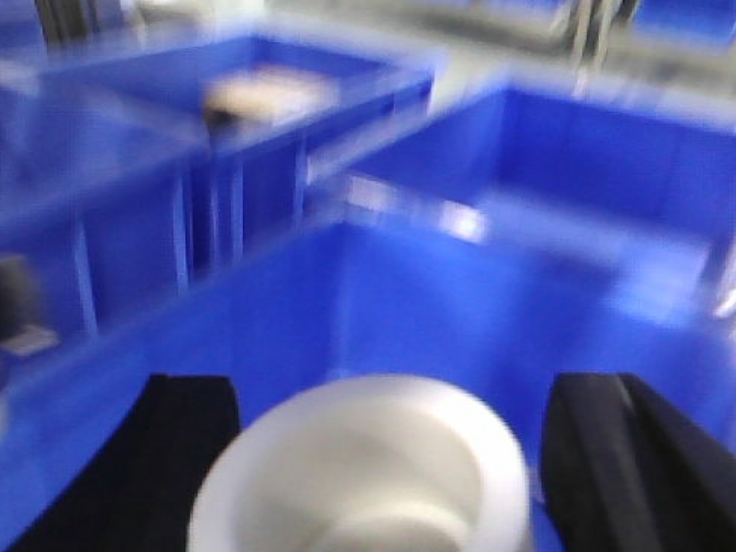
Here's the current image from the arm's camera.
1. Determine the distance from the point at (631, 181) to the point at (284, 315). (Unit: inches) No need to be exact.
Around 21 in.
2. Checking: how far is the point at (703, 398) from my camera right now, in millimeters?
Around 464 mm.
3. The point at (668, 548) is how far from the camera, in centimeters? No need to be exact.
Around 8 cm.
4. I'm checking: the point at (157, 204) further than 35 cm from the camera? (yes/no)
Yes.
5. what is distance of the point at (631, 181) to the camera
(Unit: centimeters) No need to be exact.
Around 87 cm.
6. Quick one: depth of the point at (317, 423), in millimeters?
Around 110 mm.
